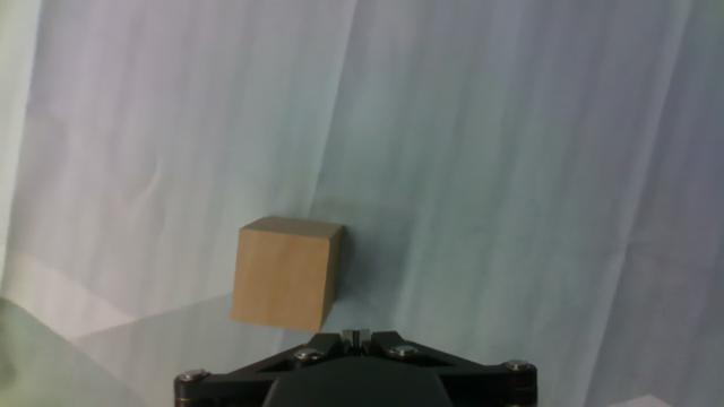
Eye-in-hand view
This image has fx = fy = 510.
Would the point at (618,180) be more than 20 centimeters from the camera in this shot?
Yep.
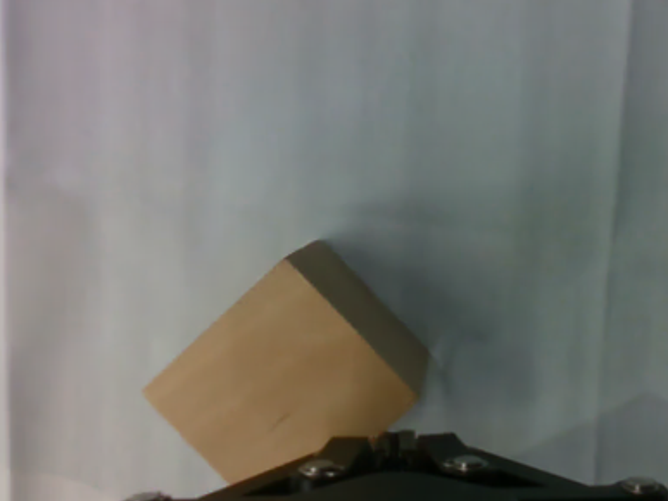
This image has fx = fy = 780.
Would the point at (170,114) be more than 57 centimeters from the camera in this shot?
Nope.
